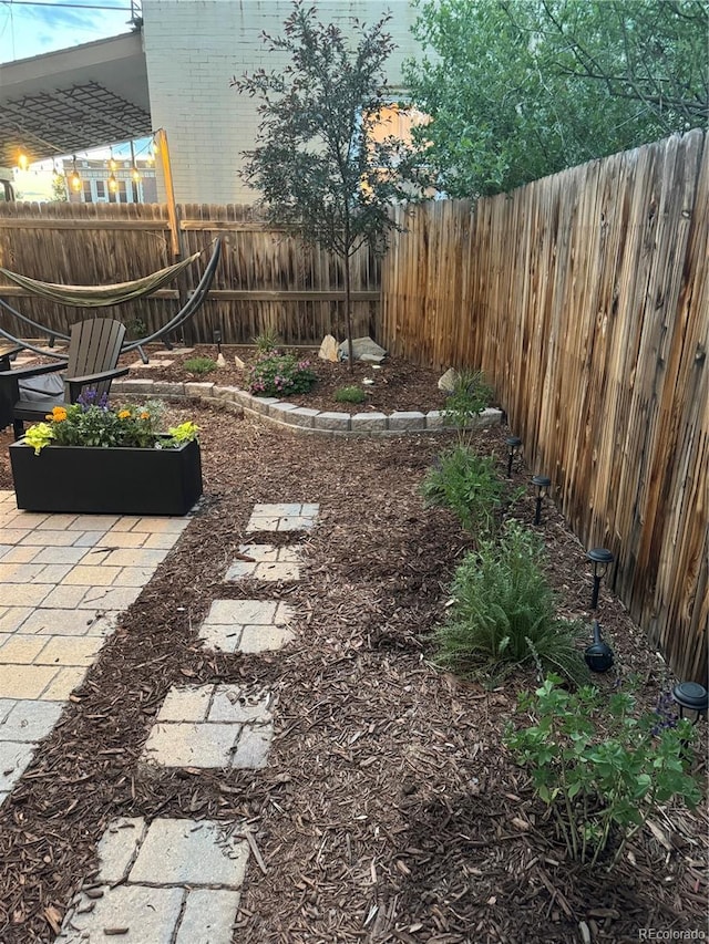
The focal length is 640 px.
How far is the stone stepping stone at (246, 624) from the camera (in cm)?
252.1
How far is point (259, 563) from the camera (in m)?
3.020
